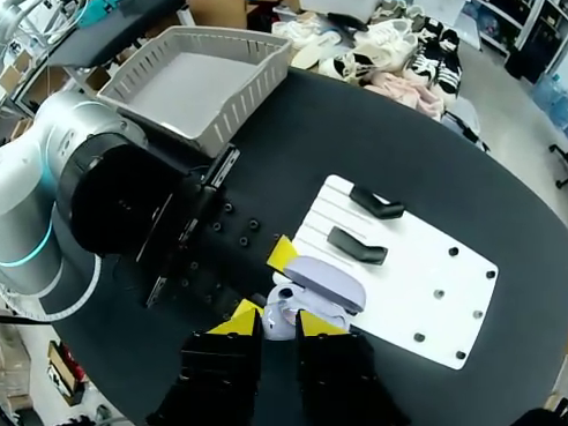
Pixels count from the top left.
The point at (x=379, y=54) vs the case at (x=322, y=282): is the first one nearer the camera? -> No.
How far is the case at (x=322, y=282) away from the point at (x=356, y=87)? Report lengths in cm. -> I get 38.6 centimeters.
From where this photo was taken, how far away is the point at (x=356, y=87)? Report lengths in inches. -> 15.0 inches.
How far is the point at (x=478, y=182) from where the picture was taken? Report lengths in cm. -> That's 30.3 centimeters.
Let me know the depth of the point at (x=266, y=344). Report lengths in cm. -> It's 26.6 centimeters away.
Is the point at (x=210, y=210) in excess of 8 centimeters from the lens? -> Yes.
